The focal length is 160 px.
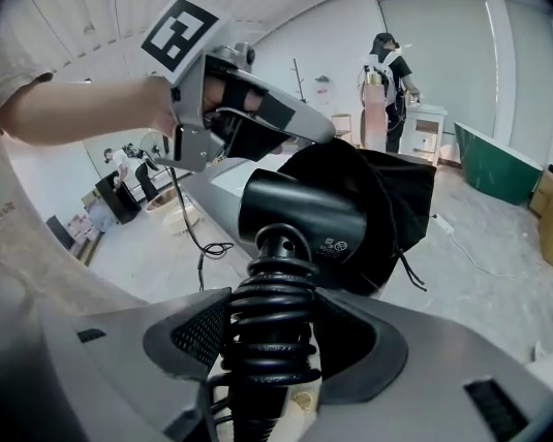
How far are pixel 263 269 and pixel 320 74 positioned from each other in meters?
3.45

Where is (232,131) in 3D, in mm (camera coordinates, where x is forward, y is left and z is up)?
(152, 48, 97)

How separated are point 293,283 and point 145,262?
6.896 feet

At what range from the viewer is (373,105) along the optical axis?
0.904 ft

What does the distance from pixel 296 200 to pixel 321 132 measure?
66 mm

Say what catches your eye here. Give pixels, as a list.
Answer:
- black cloth bag (403, 196)

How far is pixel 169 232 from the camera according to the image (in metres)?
1.79

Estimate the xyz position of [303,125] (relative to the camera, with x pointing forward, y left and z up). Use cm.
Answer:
(11.8, -2.3, 8.1)

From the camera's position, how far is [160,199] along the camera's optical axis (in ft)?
5.83

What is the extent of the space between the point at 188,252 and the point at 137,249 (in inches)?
39.50

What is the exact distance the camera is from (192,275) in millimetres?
1242

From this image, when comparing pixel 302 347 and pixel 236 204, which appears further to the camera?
pixel 236 204

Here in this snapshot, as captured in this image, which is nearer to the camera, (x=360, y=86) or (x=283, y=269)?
(x=283, y=269)

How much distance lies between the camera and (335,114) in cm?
241.1

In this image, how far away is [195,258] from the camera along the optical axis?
138.0 cm

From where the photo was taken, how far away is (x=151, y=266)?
140.5 cm

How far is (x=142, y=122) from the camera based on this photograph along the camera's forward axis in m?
0.12
